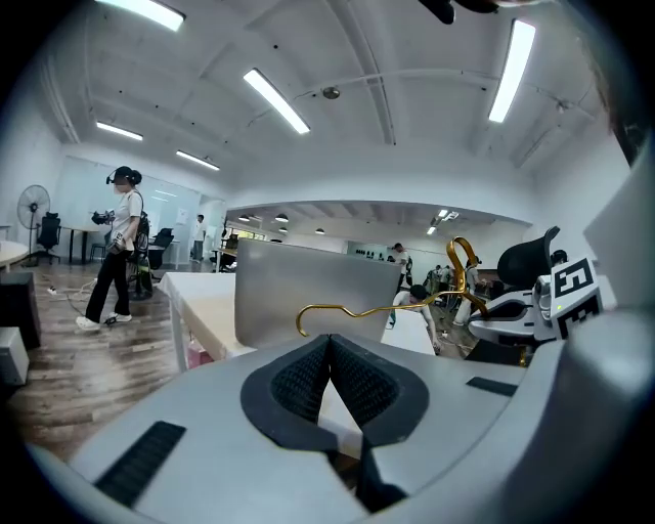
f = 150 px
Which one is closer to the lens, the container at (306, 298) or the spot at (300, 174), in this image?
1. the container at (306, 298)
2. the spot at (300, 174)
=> 1. the container at (306, 298)
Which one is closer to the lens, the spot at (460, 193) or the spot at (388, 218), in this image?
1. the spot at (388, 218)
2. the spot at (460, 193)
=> 2. the spot at (460, 193)
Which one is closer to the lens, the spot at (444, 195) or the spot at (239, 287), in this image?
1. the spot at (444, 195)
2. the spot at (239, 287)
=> 2. the spot at (239, 287)
